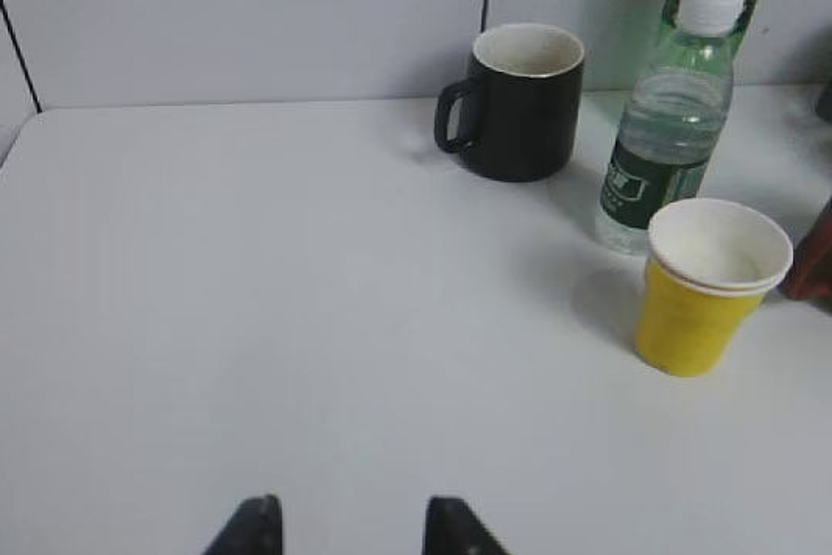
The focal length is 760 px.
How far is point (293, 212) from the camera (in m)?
0.573
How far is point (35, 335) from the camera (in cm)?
49.1
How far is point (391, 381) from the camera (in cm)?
45.6
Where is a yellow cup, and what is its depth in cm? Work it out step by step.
Position in the image: (711, 284)
Edge pixels: (703, 373), (726, 201)
Span in pixels = sqrt((726 - 703)^2 + (373 - 201)^2) = 174 px
Real span: about 9.8 cm
Distance from the camera = focal length * real span / span in pixels = 760 * 9.8 / 174 = 42.8 cm
